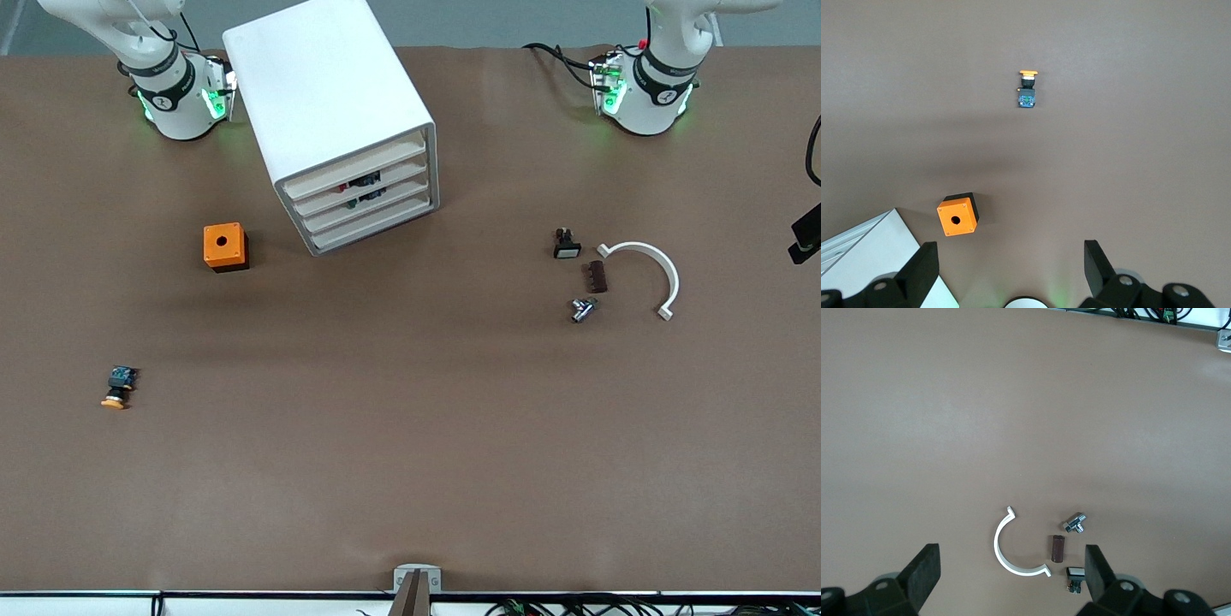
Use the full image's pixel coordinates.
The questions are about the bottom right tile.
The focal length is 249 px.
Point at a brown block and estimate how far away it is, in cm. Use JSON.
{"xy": [1058, 548], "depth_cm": 60.8}
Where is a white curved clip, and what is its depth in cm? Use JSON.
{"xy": [996, 546], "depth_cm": 61.4}
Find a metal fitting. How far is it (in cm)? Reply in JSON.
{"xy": [1076, 523], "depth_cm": 61.1}
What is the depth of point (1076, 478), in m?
0.62
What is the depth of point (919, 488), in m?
0.62
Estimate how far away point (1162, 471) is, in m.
0.62
